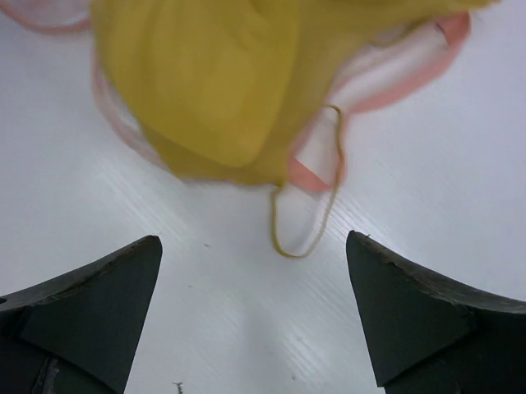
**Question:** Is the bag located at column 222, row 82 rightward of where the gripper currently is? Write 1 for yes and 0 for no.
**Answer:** 0

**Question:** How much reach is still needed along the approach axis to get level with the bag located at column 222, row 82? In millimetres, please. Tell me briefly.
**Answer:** The bag located at column 222, row 82: 123 millimeters.

